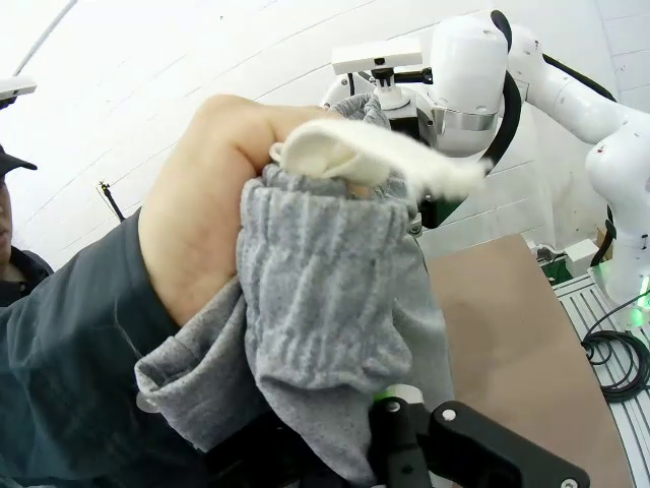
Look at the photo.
Input: How far does the camera sit from the surface at (64, 41)? Give it in metres.
Output: 1.51 m
Input: camera to the surface at (445, 299) distance pls
Give it in metres.
Output: 0.74 m
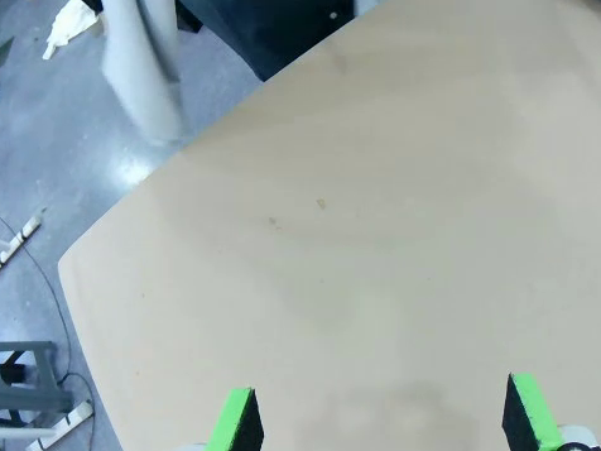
Input: How far does the camera sit from the surface at (548, 444)? Give it in metres.
Output: 0.09 m
Input: camera to the surface at (337, 61) distance pls
Give it in metres.
Output: 0.53 m
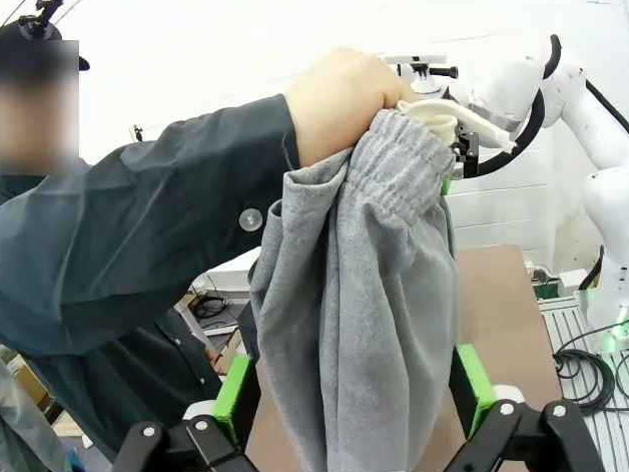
Input: How far does the camera sit from the surface at (60, 433)? Give it in metres.
Output: 1.69 m
Input: camera to the surface at (66, 390) distance pls
Give it in metres.
Output: 0.38 m
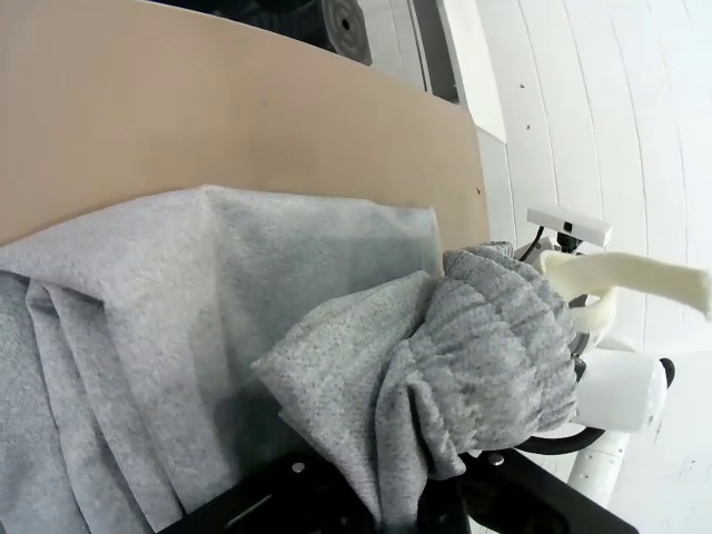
Input: How far does the camera sit from the surface at (139, 471)? Give it in metres.
Output: 0.11 m
Input: camera to the surface at (562, 245) distance pls
Give it in metres.
Output: 0.32 m
